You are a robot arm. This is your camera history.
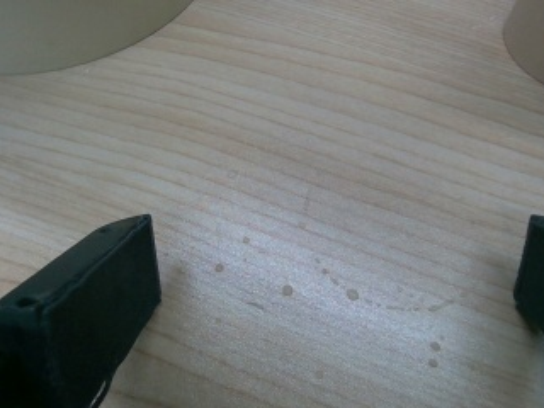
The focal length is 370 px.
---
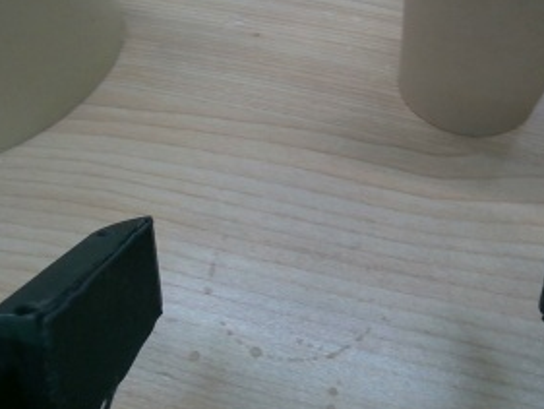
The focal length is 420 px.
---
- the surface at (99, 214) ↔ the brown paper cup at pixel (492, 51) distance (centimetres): 13
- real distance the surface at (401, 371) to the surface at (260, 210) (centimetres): 7
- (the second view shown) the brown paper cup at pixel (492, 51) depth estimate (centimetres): 12
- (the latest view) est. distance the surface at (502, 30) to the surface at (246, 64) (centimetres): 10
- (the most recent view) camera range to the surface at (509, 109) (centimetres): 14
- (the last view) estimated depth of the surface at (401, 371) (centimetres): 11
